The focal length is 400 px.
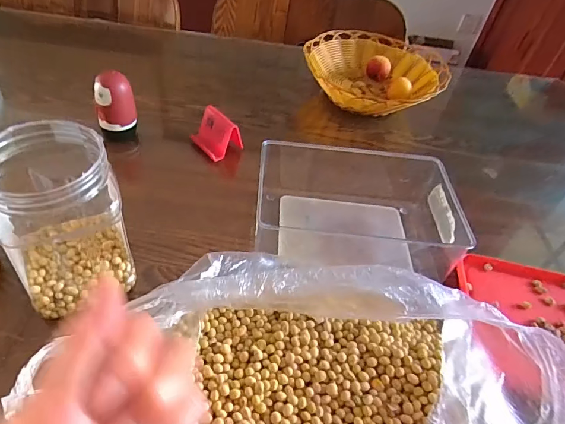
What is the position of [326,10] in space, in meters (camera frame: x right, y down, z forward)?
(0.092, -0.433, 0.874)

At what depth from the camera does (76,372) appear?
151 mm

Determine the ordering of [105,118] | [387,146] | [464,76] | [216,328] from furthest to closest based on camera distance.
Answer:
[464,76]
[387,146]
[105,118]
[216,328]

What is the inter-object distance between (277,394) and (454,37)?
7.380ft

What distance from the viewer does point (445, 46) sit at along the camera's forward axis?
2.058 meters

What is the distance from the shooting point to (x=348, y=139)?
63.4cm

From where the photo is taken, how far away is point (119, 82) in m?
0.481

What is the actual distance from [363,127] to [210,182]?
259 millimetres

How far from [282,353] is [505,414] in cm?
17.2

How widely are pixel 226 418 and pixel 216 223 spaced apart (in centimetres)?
21.8

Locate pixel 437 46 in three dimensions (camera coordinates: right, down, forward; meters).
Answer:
(0.789, -0.848, 2.130)

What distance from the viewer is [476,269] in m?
0.438

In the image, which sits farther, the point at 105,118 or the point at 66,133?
the point at 105,118

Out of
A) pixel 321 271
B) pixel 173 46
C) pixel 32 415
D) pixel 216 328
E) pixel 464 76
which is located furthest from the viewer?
pixel 464 76

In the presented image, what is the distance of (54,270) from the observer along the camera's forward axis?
1.120ft

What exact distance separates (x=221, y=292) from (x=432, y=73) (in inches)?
21.50

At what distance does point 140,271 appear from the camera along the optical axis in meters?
0.389

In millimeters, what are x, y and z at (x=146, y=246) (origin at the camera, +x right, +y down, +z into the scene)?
(-145, 36, 415)

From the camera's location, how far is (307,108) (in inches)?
26.77

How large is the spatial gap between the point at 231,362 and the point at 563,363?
216mm

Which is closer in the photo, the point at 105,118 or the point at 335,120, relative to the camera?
the point at 105,118

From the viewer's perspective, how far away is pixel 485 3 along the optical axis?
76.67 inches

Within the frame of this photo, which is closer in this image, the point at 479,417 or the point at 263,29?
the point at 479,417
